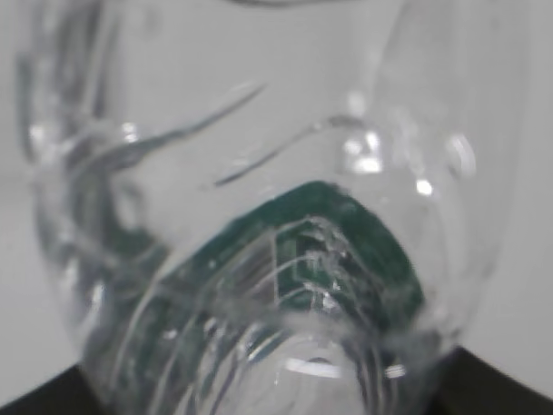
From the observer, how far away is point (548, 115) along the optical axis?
392 mm

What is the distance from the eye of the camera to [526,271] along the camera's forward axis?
1.247 feet

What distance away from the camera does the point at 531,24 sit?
0.41 metres

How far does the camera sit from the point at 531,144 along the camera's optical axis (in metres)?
0.39

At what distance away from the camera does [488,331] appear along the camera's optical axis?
38.0 centimetres

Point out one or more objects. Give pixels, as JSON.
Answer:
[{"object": "bottle", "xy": [256, 192]}, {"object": "green label", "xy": [329, 240]}]

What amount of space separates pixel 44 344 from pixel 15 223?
0.356 ft

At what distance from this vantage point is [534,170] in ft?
1.27

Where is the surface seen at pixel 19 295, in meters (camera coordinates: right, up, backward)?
(-0.169, -0.058, -0.297)

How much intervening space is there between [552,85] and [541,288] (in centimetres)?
17.8

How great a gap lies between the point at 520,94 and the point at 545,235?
12.7cm

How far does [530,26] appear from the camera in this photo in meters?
0.41

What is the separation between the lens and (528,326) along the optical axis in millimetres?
374

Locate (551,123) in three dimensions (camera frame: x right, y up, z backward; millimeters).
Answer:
(240, 74, -390)
